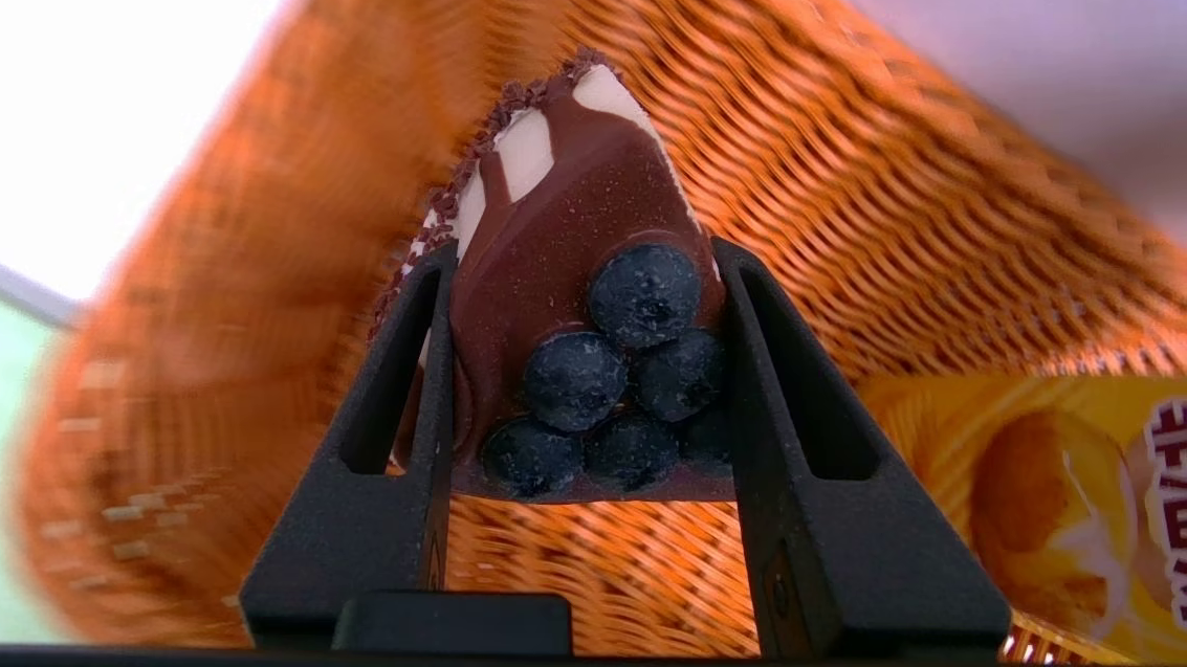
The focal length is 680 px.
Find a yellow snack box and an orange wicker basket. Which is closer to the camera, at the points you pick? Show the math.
Yellow snack box: at (1045, 456), depth ~ 15.2 cm
Orange wicker basket: at (961, 262), depth ~ 19.8 cm
Depths: 15.2 < 19.8
Closer: yellow snack box
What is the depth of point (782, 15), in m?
0.162
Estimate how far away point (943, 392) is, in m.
0.189
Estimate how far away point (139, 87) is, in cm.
20.9
